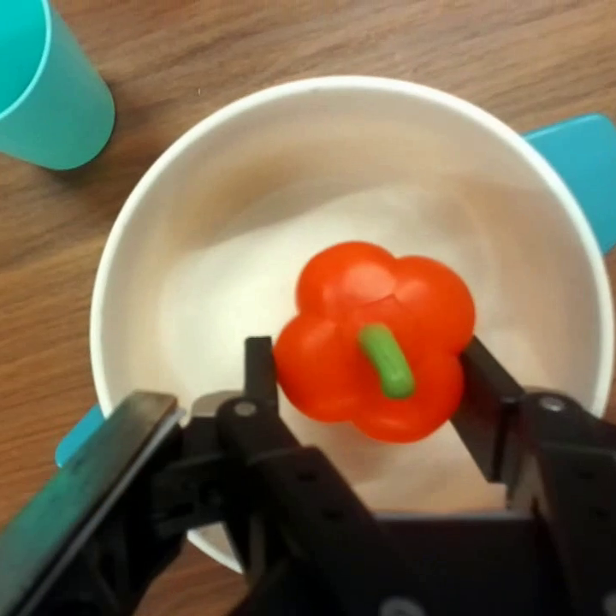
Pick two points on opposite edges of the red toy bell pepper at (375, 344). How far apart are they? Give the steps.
Actual size ≈ 4.3 cm
Edges: (350, 425), (404, 257)
Size in pixels = √((404 − 350)² + (425 − 257)²) = 176 px
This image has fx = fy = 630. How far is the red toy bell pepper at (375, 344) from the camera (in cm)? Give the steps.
Distance from the camera = focal length × actual size ÷ size in pixels = 630 × 4.3 ÷ 176 = 15.4 cm
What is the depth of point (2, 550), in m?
0.09
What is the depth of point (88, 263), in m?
0.23
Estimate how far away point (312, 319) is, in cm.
15.1
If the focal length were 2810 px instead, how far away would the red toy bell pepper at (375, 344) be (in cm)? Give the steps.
Distance from the camera = focal length × actual size ÷ size in pixels = 2810 × 4.3 ÷ 176 = 68.7 cm
